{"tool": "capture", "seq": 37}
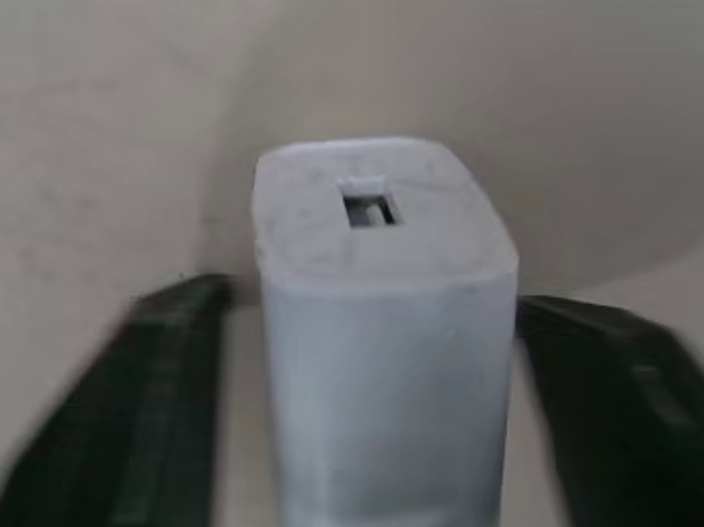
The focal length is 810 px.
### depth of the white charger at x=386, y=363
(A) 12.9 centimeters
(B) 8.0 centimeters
B

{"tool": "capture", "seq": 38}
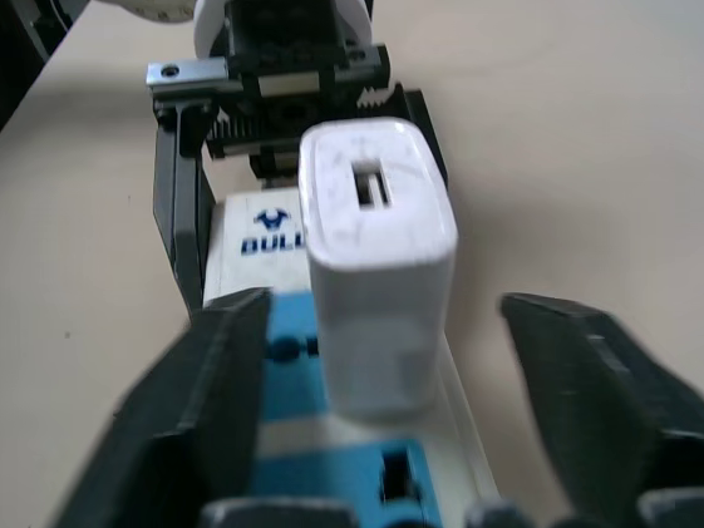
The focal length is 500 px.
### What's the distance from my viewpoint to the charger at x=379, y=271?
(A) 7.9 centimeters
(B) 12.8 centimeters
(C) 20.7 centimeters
A

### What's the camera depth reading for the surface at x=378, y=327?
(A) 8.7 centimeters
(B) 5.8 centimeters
A

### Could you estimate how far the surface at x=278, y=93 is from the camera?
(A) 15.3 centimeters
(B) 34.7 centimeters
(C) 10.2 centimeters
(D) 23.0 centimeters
A

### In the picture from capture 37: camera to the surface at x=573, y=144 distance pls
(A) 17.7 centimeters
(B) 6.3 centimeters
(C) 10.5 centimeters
C

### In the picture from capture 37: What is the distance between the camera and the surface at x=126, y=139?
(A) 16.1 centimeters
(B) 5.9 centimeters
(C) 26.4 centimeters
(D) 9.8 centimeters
D

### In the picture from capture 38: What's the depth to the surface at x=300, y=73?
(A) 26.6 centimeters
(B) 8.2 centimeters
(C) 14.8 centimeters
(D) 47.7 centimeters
C

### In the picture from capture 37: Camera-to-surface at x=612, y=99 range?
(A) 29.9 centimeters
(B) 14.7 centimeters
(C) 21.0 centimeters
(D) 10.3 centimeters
D

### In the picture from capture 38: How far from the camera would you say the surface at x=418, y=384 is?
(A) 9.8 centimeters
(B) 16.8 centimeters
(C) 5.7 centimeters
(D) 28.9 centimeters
A

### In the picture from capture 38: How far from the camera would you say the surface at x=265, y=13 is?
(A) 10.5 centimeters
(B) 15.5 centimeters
B

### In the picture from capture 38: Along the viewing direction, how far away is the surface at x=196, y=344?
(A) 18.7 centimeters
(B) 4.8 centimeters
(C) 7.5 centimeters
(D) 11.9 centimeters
C

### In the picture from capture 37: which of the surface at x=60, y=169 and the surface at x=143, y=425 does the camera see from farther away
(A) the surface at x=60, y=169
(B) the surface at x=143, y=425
A

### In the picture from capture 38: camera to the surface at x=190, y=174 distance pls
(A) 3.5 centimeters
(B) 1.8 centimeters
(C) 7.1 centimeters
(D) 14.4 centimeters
D

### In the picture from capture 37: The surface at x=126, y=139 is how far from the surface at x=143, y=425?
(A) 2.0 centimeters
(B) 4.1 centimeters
B

